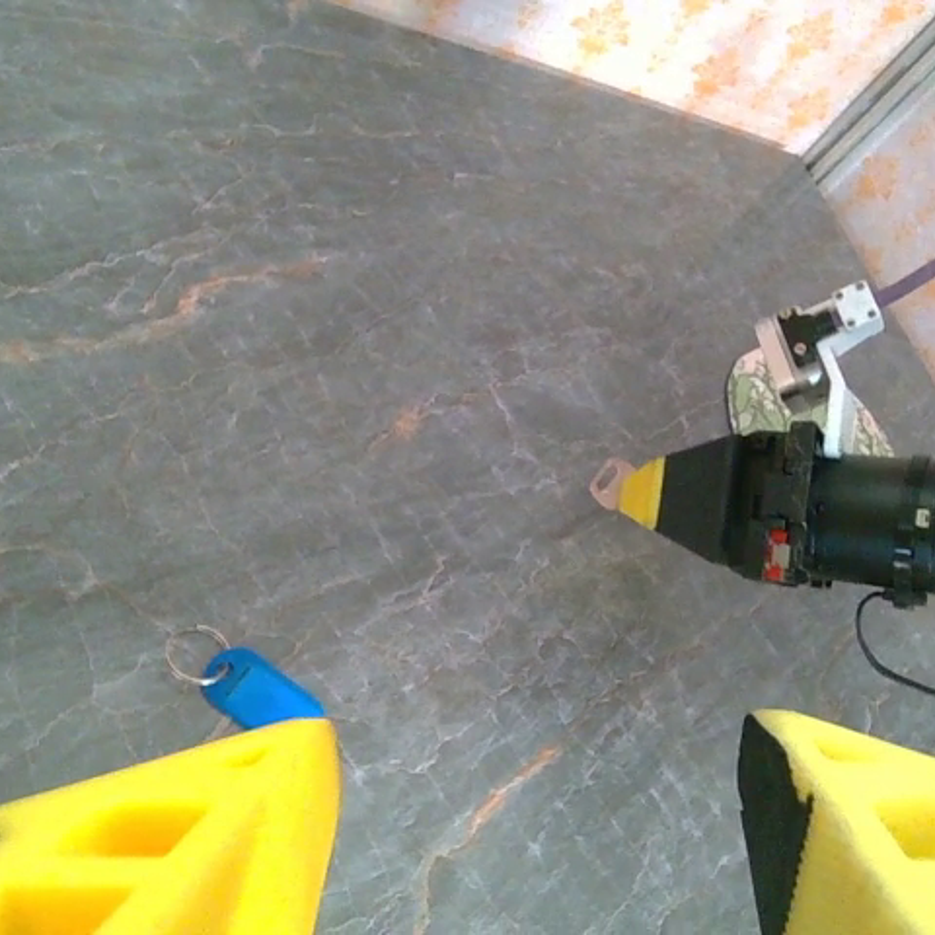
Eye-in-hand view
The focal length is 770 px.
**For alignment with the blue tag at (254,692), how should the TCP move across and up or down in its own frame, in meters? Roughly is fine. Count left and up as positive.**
0.10, -0.12

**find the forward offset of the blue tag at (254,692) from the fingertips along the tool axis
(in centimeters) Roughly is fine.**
14

